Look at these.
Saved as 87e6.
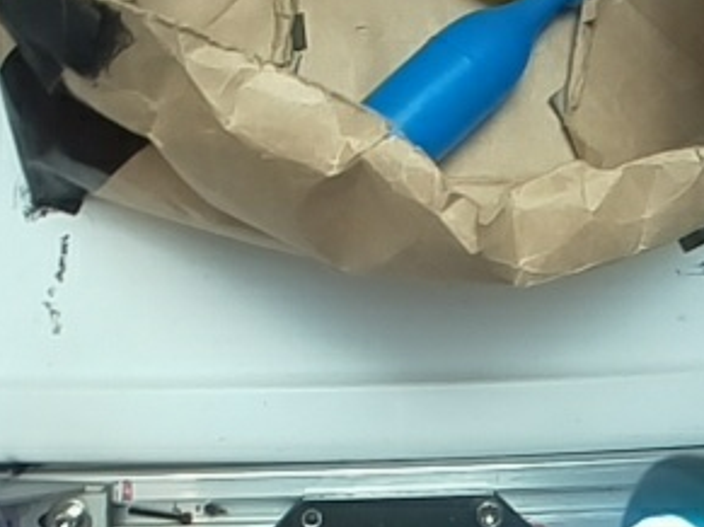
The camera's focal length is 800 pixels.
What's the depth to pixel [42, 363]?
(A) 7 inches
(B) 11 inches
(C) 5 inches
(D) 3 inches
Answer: (B) 11 inches
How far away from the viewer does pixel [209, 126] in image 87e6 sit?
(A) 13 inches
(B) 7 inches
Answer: (B) 7 inches
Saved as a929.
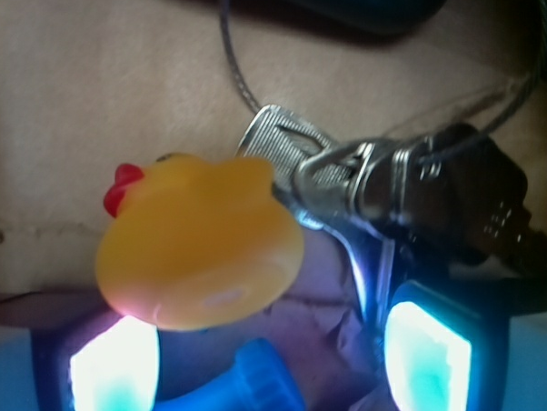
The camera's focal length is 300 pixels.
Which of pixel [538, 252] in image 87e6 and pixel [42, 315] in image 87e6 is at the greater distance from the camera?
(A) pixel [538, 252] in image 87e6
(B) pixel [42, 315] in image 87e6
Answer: (B) pixel [42, 315] in image 87e6
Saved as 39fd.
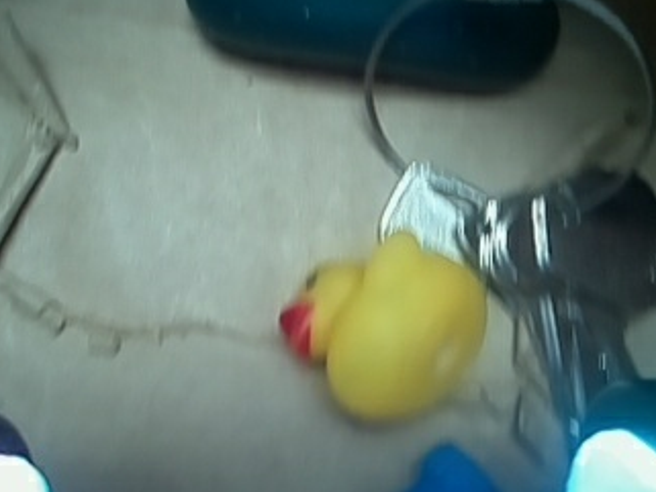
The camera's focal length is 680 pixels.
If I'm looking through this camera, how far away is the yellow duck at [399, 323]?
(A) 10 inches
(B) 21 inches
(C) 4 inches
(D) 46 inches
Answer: (C) 4 inches
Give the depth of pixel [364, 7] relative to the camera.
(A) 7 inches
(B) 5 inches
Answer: (B) 5 inches
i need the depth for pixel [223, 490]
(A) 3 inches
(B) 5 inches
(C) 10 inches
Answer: (B) 5 inches
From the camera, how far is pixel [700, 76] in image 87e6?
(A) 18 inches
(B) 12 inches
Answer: (B) 12 inches
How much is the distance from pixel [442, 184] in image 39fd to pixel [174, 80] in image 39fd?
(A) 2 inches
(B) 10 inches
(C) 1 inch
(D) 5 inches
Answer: (A) 2 inches
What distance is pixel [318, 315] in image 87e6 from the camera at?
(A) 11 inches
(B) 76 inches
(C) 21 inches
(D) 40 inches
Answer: (A) 11 inches
